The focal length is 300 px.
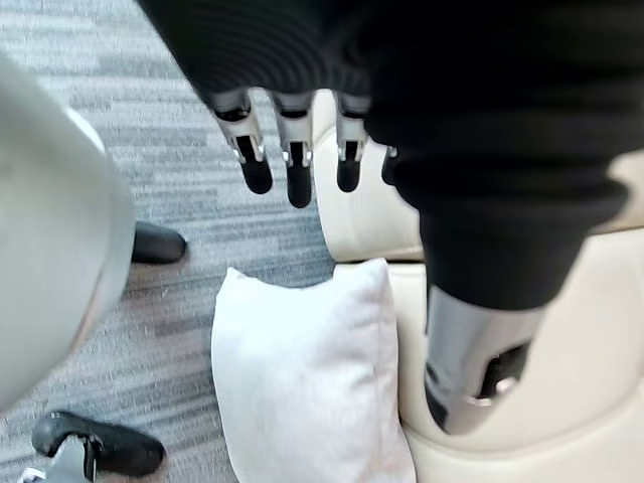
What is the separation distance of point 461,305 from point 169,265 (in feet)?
1.85

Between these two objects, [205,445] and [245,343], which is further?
[205,445]

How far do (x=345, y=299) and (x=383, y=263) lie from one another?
0.169ft

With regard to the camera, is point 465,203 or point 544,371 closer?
point 465,203

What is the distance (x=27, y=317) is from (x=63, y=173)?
86 mm

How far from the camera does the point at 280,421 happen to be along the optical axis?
32.4 centimetres

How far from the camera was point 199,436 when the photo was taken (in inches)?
20.90

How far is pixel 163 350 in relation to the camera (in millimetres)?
522

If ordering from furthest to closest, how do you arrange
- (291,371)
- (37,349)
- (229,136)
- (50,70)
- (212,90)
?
(50,70), (291,371), (37,349), (229,136), (212,90)

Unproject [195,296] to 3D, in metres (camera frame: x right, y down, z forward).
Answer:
(-0.246, 0.082, 0.550)

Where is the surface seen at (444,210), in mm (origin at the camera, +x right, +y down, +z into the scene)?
(24, -9, 65)

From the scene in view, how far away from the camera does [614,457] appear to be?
13.21 inches

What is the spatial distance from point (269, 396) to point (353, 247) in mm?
236

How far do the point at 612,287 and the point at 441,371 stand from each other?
1.317ft

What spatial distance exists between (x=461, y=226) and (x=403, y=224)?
0.28 m

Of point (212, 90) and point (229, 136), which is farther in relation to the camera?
point (229, 136)

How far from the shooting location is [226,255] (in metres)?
0.58

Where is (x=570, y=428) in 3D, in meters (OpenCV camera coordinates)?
(0.247, 0.183, 0.314)

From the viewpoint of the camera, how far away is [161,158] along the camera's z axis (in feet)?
1.78

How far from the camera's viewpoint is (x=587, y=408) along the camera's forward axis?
1.059 ft

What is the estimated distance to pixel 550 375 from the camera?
12.15 inches

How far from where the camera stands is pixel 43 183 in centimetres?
16.6

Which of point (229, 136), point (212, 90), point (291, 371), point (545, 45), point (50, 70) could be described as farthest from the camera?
point (50, 70)
